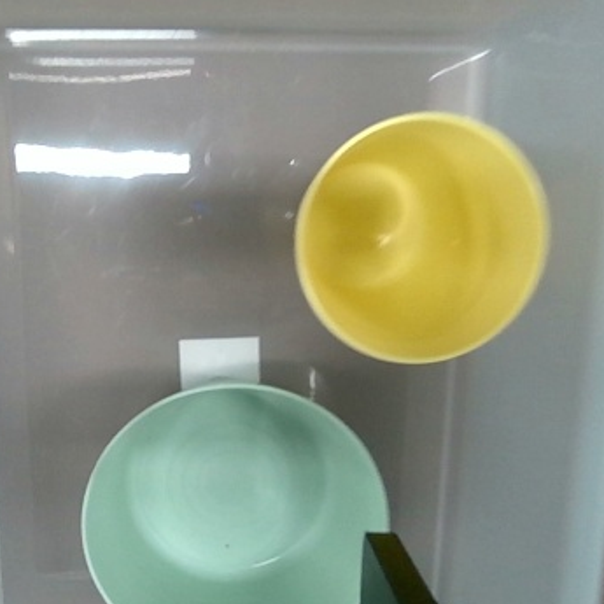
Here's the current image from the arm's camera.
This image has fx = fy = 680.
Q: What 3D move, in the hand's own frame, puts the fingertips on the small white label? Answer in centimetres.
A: right by 1.0 cm; up by 2.9 cm; forward by 14.4 cm
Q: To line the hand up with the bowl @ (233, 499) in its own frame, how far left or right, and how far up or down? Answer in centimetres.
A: right by 2.3 cm; down by 3.7 cm
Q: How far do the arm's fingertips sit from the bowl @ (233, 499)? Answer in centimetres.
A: 15.5 cm
